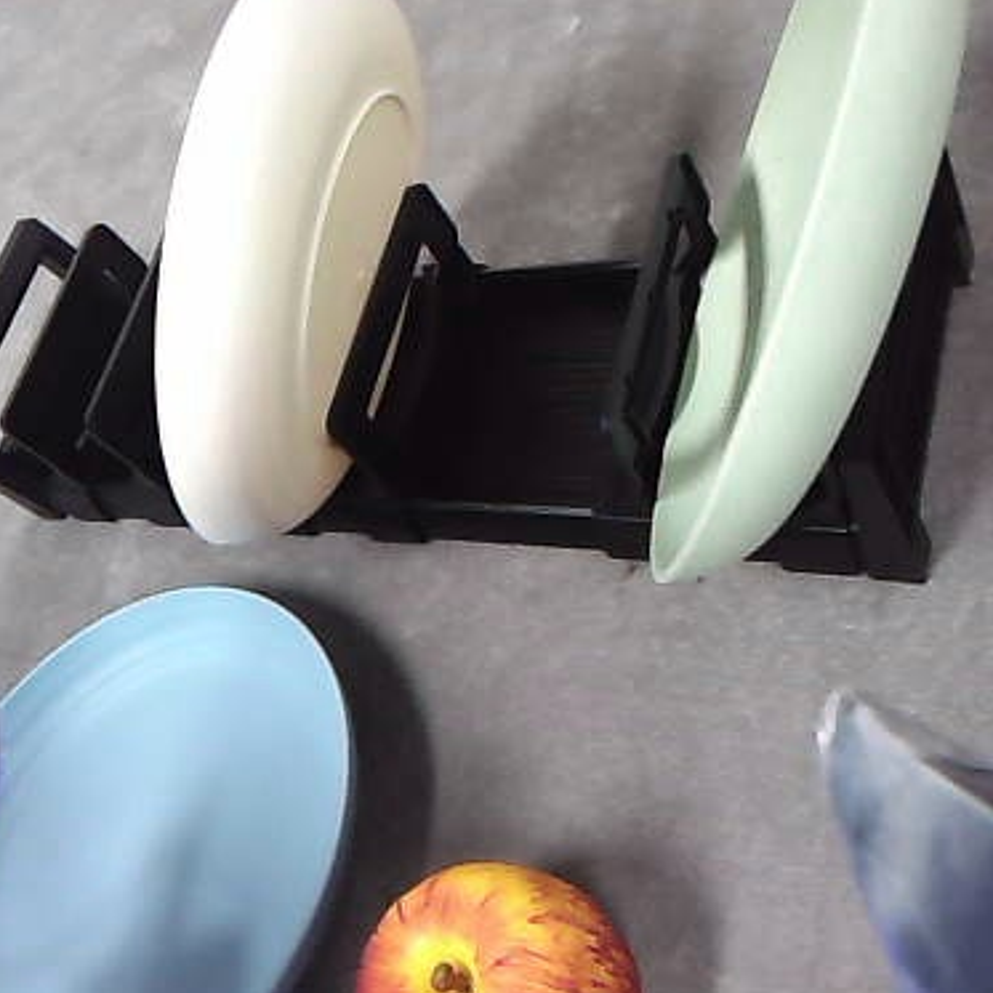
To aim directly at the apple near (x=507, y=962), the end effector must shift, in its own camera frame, down.
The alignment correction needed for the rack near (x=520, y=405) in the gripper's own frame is 39mm right and 61mm down.
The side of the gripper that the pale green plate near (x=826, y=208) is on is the right.
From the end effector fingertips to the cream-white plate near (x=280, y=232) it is 218mm.
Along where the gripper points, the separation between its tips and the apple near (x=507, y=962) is 121mm.
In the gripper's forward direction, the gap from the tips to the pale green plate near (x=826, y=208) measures 118mm.
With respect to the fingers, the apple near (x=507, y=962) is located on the right.
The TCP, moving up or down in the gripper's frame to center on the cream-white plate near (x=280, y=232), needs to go 21mm up.
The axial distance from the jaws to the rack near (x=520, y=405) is 322mm.
